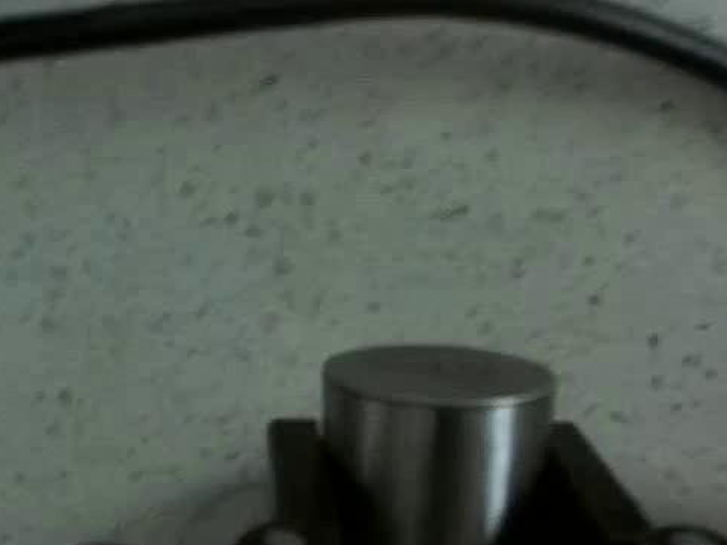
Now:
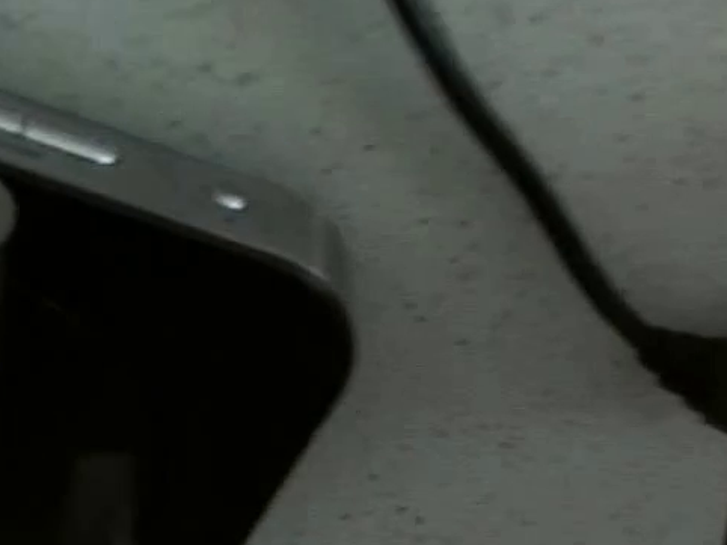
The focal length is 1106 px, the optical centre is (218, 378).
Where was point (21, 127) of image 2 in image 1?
out of view
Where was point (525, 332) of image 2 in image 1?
out of view
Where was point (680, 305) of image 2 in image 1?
out of view
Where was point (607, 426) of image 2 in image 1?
out of view
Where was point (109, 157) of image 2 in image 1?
out of view
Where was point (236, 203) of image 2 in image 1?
out of view
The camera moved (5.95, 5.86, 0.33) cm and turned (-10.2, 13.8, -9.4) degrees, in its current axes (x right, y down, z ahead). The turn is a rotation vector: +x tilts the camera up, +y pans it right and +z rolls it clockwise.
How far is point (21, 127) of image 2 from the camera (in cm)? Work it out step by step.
In image 1: out of view, so can't triangulate
Estimated depth ≈ 23.8 cm
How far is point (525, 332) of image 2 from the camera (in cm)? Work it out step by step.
In image 1: out of view, so can't triangulate
Estimated depth ≈ 29.7 cm
